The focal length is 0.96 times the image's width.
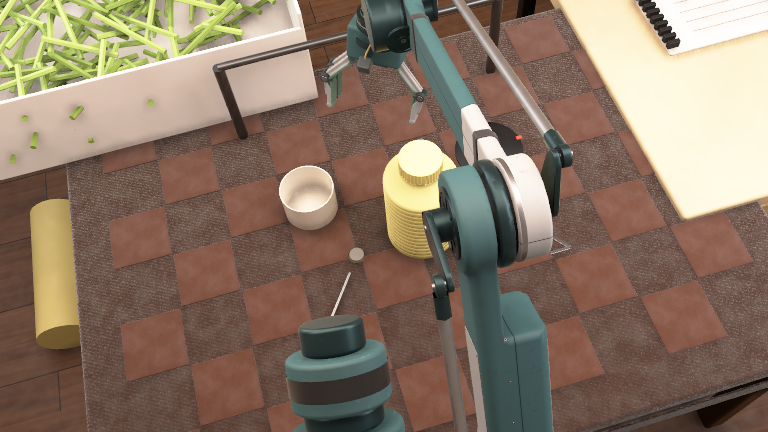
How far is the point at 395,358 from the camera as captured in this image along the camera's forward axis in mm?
1693

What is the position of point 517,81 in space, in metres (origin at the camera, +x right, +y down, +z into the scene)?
(0.163, -0.164, 0.899)

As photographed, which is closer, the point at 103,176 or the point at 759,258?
the point at 759,258

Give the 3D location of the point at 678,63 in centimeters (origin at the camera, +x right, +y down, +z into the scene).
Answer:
(81.9, -42.4, 204.8)

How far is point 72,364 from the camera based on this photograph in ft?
8.176

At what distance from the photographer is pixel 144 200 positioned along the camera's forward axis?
194.5 centimetres

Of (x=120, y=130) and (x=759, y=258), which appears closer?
(x=759, y=258)

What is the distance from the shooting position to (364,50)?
139.5cm

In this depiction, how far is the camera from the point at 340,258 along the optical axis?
1824 millimetres

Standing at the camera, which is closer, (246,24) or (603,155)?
(603,155)

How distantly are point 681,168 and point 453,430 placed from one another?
2.917 feet

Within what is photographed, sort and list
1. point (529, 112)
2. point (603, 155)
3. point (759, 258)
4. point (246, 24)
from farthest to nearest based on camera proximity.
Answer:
point (246, 24) → point (603, 155) → point (759, 258) → point (529, 112)

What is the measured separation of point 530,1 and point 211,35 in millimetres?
1132

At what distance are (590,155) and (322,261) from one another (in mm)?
755

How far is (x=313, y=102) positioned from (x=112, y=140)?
0.554 m

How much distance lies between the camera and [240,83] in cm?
194.4

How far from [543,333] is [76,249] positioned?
1397 mm

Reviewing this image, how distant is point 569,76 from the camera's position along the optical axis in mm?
2072

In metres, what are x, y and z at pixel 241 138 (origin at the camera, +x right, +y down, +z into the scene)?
(-0.391, -0.213, 2.021)

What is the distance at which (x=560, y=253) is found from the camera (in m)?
1.802

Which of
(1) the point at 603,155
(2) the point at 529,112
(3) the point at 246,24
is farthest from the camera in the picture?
(3) the point at 246,24

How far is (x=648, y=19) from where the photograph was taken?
2.120 meters

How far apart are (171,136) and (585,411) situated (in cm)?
129.2
